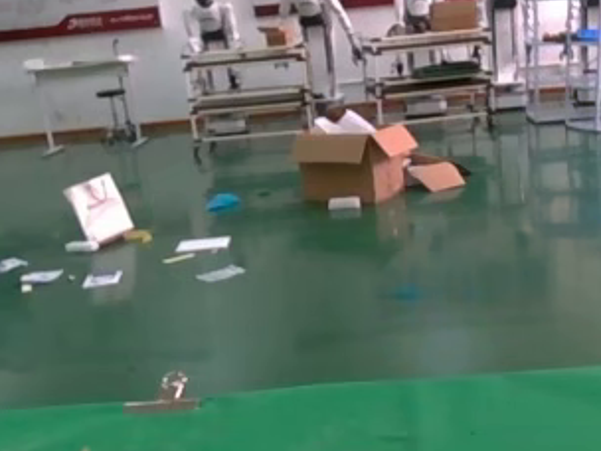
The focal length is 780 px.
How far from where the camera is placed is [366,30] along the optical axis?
6.582m

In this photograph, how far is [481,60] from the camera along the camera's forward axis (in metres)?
6.371

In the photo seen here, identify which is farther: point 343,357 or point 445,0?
point 445,0

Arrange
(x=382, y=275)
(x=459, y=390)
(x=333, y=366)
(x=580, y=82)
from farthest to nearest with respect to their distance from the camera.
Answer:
1. (x=580, y=82)
2. (x=382, y=275)
3. (x=333, y=366)
4. (x=459, y=390)

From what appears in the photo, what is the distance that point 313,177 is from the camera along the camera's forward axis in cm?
453.4

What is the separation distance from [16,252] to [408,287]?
2.231 m

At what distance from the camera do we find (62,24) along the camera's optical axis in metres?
6.599

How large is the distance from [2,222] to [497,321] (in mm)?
3312

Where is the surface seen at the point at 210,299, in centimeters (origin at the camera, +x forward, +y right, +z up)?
(341.9, -38.4, -32.4)

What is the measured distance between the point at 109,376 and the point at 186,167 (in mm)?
3321

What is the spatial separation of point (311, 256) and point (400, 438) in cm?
315.1

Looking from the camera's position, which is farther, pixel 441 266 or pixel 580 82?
pixel 580 82

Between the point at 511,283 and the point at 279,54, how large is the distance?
348.7 centimetres

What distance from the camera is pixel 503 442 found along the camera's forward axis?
63.5 cm

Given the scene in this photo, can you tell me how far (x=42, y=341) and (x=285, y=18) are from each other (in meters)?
3.973

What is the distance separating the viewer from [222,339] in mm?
2996

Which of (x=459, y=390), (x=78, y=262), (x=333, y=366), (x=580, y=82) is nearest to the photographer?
(x=459, y=390)

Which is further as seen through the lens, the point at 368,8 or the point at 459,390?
the point at 368,8

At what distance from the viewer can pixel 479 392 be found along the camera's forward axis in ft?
2.366

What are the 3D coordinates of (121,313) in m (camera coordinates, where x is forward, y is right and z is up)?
(3.356, -0.749, -0.375)

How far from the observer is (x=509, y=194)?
14.850 ft

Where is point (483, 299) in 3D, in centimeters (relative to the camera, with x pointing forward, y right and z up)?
(310.6, 74.7, -30.3)

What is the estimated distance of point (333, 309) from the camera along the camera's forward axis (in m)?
3.154
